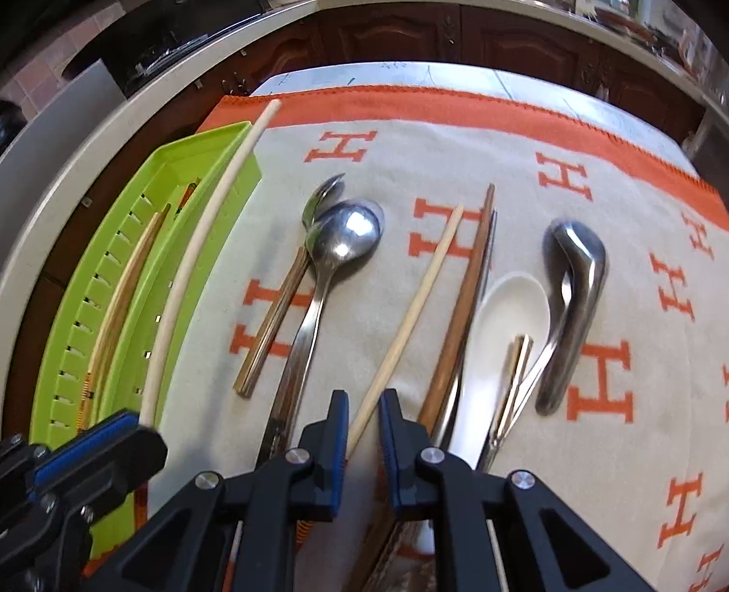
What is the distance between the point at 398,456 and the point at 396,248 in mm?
111

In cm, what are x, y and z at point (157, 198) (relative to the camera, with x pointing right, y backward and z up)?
(-19.0, -21.5, 9.4)

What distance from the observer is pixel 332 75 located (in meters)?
0.32

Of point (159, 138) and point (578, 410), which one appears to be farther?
point (159, 138)

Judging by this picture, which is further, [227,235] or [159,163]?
[159,163]

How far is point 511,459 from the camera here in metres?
0.10

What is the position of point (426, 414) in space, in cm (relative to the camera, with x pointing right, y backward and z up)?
(2.7, -11.8, -5.0)

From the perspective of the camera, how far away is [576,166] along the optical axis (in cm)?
17.9

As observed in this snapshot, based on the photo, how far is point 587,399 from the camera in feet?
0.35

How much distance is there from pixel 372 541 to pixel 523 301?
0.13m

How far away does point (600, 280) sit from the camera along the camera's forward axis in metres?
0.11

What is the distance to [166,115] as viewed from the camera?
27.9cm

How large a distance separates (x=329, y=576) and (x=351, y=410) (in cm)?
8.4

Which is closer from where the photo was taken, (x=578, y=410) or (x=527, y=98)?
(x=578, y=410)

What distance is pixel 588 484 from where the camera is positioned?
0.09 metres

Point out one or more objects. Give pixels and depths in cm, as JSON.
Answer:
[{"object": "brown wooden chopstick", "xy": [466, 297], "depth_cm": 13.9}, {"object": "small gold-handled utensil", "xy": [517, 370], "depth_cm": 11.4}, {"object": "plain cream chopstick", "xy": [412, 317], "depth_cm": 14.1}, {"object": "white ceramic spoon", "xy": [504, 317], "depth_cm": 12.1}, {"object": "curved steel spoon", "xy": [575, 297], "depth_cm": 11.6}, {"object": "blanket", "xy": [461, 147], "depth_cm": 19.7}]

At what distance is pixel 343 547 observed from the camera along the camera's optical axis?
0.10 metres

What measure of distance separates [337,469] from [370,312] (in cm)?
8.4
